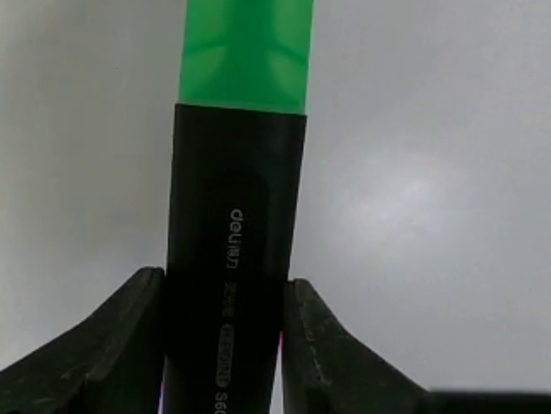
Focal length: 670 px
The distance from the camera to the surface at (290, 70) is 13 centimetres.
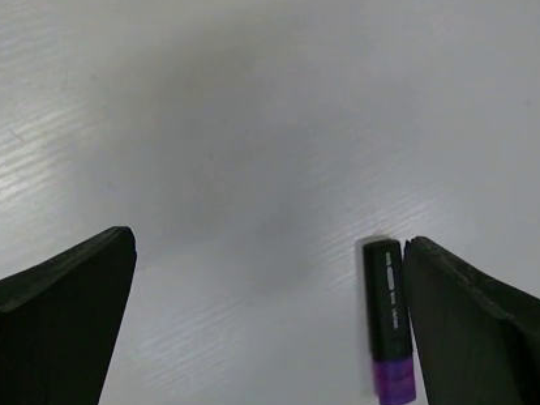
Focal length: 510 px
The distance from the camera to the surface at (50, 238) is 27 centimetres.
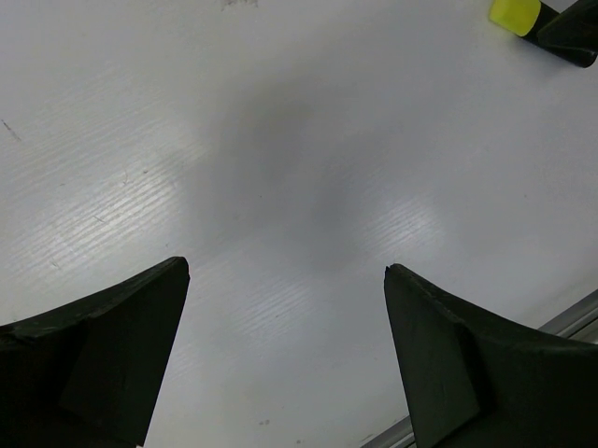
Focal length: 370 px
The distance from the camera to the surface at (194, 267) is 28 centimetres.
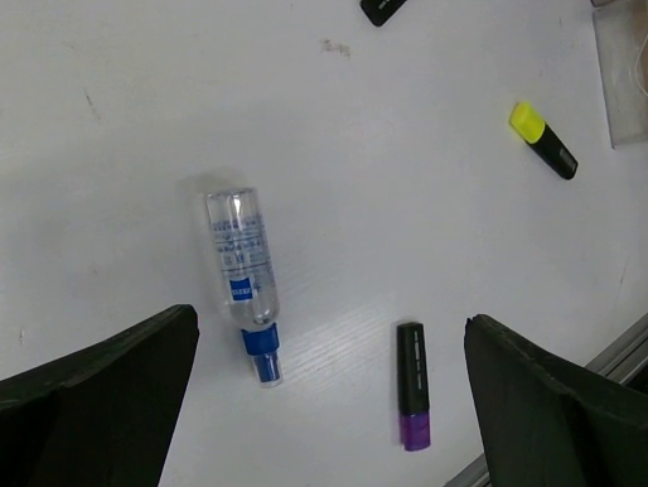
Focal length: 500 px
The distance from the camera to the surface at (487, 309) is 46 centimetres.
